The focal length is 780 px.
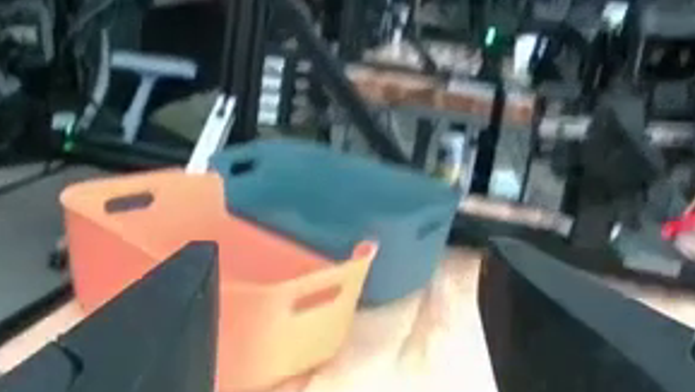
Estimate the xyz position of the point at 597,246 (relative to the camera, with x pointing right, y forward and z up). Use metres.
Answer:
(0.235, 0.761, -0.047)

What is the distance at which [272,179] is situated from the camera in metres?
0.746

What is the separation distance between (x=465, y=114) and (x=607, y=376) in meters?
1.646

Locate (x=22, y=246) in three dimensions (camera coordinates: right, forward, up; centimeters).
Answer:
(-108.4, 253.3, -16.9)

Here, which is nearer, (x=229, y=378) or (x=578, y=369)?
(x=578, y=369)

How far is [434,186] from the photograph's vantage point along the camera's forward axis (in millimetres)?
683

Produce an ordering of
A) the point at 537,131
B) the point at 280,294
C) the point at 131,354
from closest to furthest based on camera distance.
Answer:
the point at 131,354
the point at 280,294
the point at 537,131

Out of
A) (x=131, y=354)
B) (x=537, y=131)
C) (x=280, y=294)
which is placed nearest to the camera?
(x=131, y=354)

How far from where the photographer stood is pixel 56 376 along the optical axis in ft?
0.217

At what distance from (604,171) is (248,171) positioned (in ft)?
1.033

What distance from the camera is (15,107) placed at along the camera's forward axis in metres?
0.760

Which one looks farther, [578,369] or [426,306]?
[426,306]

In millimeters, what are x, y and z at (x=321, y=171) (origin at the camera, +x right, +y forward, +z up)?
(-27, 746, 23)

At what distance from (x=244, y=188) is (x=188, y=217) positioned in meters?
0.114

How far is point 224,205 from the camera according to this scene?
628 mm

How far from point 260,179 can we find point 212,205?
0.123 meters

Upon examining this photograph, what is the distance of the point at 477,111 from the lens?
168.6cm

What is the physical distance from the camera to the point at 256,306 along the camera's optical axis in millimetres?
436

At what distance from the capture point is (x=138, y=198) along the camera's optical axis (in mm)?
587

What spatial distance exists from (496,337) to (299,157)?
65.7 centimetres

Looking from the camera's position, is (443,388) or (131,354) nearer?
(131,354)

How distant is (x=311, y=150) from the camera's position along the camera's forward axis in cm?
75.4

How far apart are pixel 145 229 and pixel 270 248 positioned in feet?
0.324
